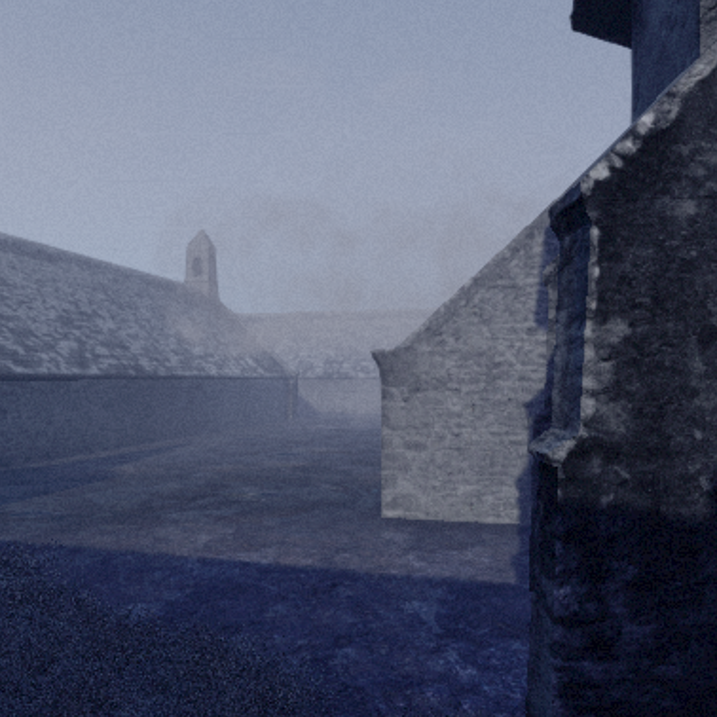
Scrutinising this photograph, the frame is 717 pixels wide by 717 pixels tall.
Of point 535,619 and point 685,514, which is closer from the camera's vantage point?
point 685,514

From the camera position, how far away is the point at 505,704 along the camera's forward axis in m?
5.01

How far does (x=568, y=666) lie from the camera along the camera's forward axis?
4.10 metres

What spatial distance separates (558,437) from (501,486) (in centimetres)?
741

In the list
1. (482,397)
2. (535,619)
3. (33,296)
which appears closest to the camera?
(535,619)

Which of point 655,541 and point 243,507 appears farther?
point 243,507

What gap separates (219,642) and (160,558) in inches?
173

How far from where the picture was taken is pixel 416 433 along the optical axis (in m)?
11.8

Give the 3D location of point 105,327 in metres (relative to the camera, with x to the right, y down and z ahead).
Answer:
(-11.00, -1.31, 26.36)

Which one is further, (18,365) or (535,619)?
(18,365)

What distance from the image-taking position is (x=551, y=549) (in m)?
4.23

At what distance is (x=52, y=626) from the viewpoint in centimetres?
572

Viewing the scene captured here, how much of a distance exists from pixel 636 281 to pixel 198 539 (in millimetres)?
8421

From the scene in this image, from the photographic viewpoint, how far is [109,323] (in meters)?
27.0

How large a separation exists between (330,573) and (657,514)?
5286 mm

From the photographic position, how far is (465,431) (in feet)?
38.1

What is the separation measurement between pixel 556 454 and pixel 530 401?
7.45 meters

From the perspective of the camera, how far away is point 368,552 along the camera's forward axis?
945 cm

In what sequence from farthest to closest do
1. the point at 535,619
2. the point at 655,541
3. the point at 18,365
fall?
the point at 18,365, the point at 535,619, the point at 655,541

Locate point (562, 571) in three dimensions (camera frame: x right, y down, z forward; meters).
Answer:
(1.40, 1.47, 4.13)

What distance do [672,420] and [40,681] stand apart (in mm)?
5166

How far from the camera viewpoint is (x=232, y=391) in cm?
3320

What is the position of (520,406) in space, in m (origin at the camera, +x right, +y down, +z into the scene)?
(3.05, 0.93, 11.42)
